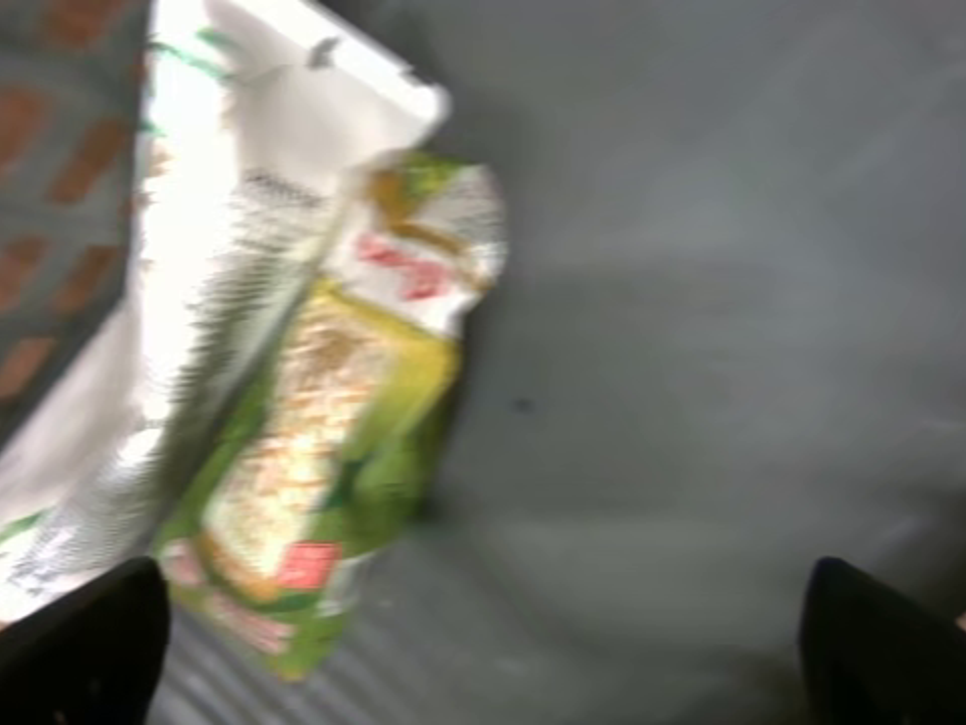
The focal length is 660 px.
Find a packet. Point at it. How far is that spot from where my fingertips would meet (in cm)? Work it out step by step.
Where the fingertips would meet: at (466, 595), depth ≈ 9.5 cm
Packet: at (302, 494), depth ≈ 14.9 cm
Ahead = object depth − fingertip depth = 14.9 − 9.5 = 5.4 cm
Right of the fingertips ≈ -3.8 cm
Down from the fingertips ≈ -0.4 cm
Straight-line distance = √(ahead² + right² + down²) = √(5.4² + (-3.8)² + (-0.4)²) = 6.6 cm
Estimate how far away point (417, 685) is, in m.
0.21
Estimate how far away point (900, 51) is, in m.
0.17
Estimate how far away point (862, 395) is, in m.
0.18
